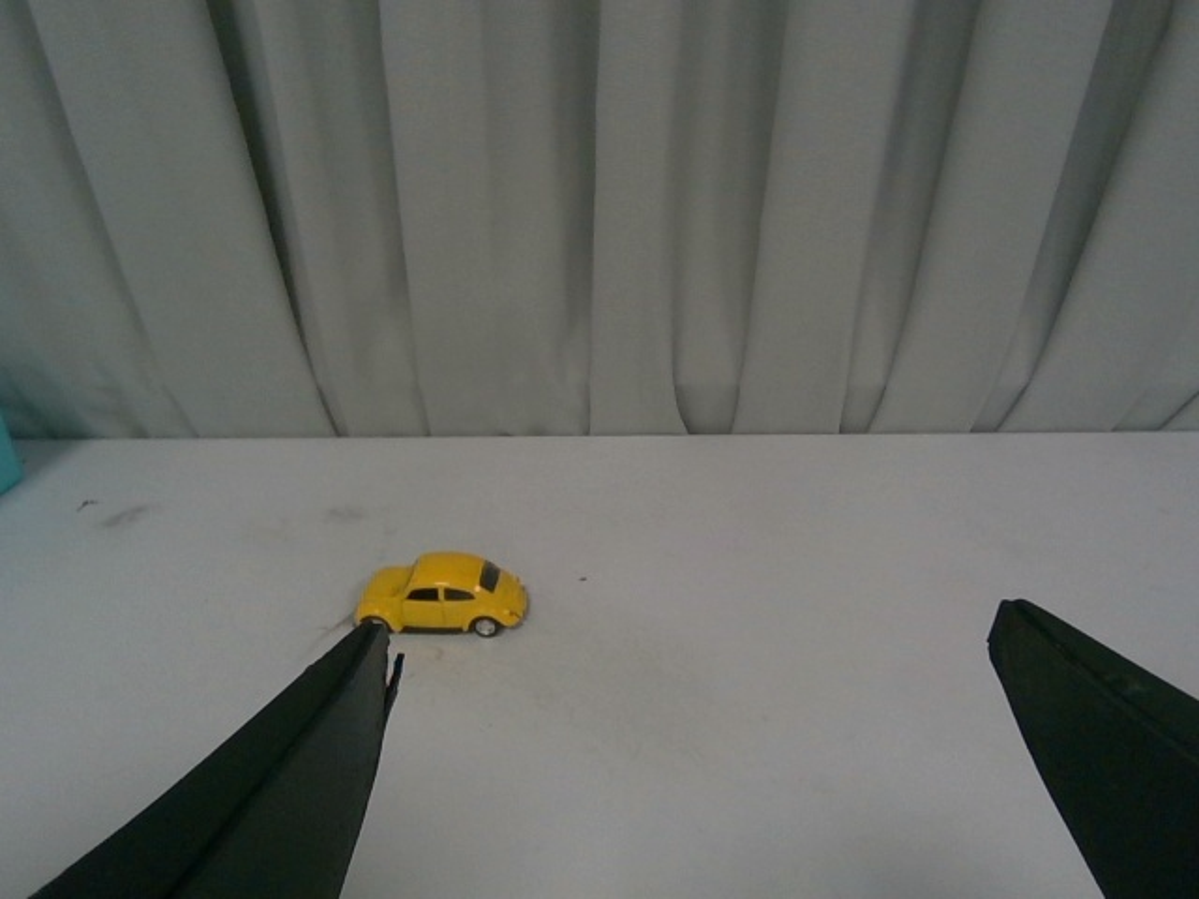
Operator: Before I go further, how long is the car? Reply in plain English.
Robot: It comes to about 10.0 cm.
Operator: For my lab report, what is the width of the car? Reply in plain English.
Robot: I'd say 4.7 cm.
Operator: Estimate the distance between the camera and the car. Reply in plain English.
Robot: Somewhere near 43.4 cm.
